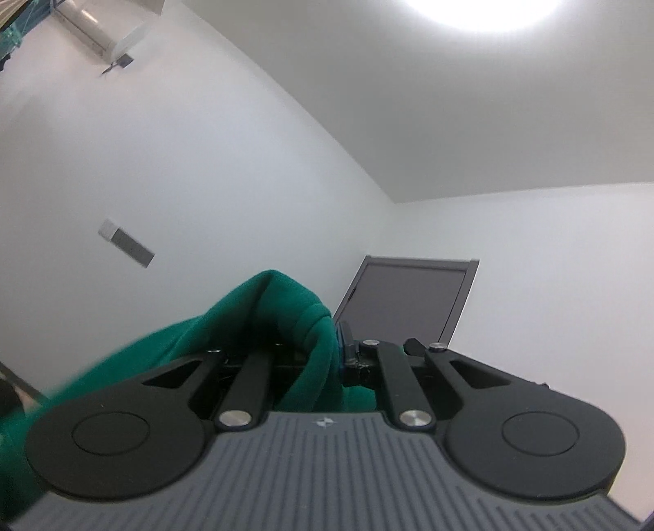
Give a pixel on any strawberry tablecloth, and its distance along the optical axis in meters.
Not visible

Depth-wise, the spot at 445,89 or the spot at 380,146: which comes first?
The spot at 445,89

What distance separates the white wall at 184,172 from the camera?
Approximately 1.5 m

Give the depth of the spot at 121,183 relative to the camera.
Approximately 1.3 m

